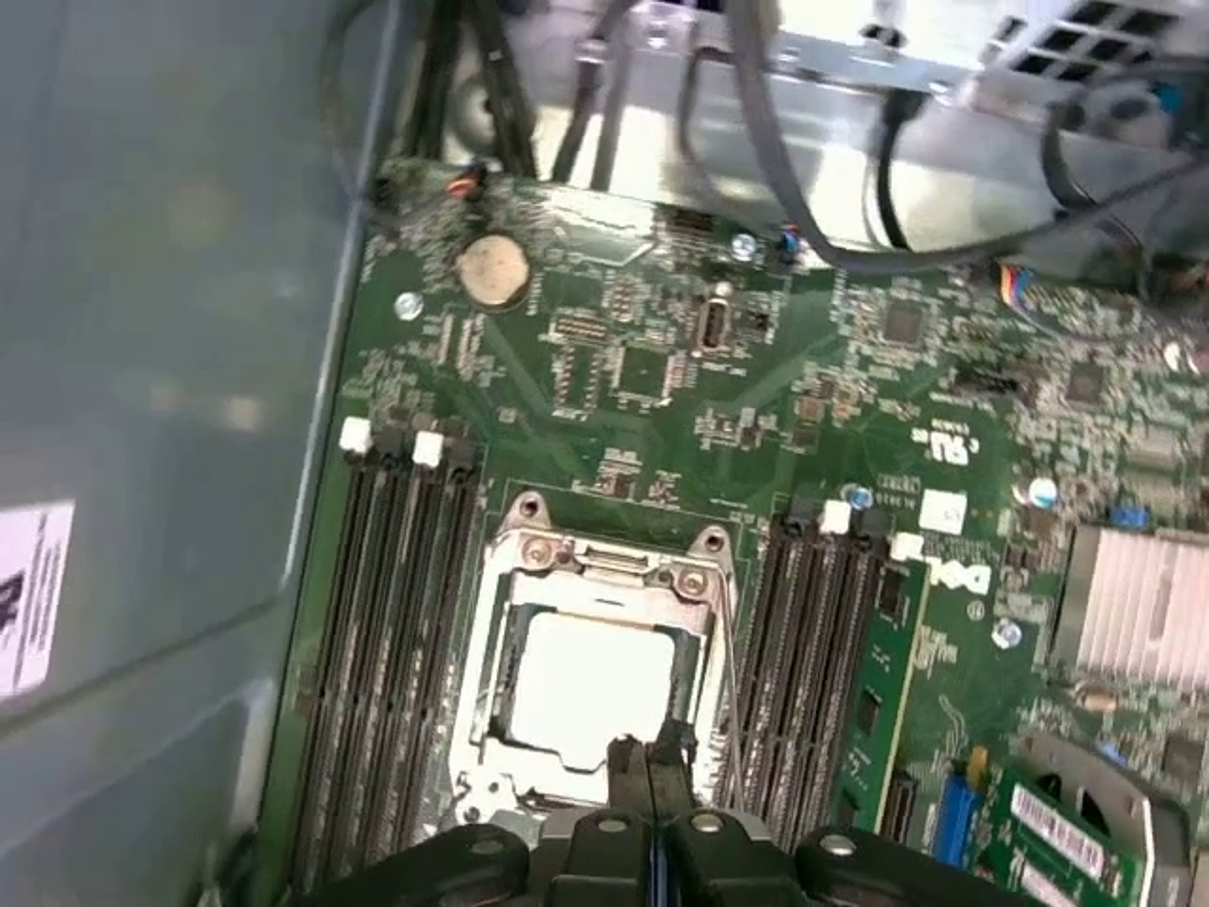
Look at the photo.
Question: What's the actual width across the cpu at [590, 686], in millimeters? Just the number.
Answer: 44

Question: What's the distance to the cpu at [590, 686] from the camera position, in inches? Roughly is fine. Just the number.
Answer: 9

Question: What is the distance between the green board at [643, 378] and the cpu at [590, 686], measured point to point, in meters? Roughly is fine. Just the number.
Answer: 0.09

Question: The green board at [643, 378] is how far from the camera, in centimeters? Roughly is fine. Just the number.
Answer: 23

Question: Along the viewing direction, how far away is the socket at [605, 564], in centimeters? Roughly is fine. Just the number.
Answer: 22

